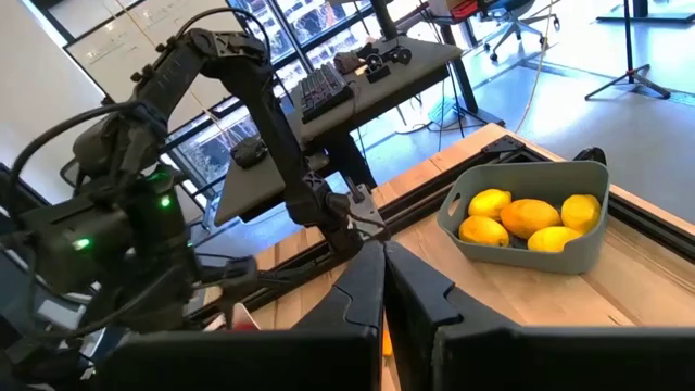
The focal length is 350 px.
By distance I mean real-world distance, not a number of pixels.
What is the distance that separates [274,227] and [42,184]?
2.001 m

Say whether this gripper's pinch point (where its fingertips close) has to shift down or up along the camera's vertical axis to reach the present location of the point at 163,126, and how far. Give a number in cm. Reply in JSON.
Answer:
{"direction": "up", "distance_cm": 9.2}

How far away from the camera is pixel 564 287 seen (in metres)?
0.430

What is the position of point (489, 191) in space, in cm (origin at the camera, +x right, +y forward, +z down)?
(21.2, 55.4, -0.6)

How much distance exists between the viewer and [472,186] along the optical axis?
1.866 feet

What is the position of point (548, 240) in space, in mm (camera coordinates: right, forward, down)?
(238, 429, 55)

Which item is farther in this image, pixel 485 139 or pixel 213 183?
pixel 213 183

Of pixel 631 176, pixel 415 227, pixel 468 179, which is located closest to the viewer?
pixel 468 179

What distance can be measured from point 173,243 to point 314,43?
322.1 centimetres

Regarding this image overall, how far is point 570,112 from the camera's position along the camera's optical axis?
7.152 feet

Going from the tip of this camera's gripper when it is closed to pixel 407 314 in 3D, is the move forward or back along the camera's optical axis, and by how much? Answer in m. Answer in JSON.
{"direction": "back", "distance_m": 0.033}

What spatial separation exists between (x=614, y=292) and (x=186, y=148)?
340.1 cm

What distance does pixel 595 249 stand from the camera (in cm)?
40.8

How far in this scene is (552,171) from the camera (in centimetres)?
49.1

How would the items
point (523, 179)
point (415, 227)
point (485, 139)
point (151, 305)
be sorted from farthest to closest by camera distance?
point (485, 139) → point (415, 227) → point (523, 179) → point (151, 305)

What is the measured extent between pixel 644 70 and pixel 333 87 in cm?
217.7

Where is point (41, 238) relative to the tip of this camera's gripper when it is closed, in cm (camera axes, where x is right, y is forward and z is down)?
(-26.7, 17.5, 1.6)

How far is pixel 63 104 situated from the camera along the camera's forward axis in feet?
9.113

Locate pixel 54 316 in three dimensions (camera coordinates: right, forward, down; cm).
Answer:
(-126.4, 146.1, 50.8)

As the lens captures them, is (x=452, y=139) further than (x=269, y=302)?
Yes

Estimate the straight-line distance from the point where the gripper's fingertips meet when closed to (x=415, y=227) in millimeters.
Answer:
550

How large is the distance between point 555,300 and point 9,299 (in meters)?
2.119

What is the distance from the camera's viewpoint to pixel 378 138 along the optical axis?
10.215ft

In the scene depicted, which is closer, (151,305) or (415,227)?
(151,305)

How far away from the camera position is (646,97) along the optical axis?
194.7 cm

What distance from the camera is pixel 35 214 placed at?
286 millimetres

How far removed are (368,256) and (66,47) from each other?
3629 mm
